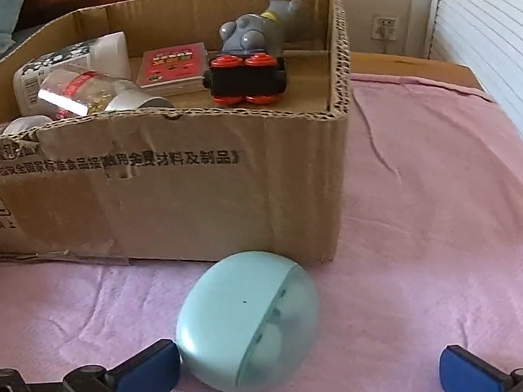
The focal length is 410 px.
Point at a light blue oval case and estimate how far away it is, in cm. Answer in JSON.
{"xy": [249, 320], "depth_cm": 12.7}
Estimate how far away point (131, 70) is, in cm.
31.0
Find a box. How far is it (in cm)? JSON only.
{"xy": [151, 190], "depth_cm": 14.5}
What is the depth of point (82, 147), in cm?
12.9
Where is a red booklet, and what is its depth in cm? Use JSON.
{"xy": [173, 67], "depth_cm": 27.8}
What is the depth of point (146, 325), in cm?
16.1
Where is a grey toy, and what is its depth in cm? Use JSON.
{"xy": [260, 26], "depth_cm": 26.3}
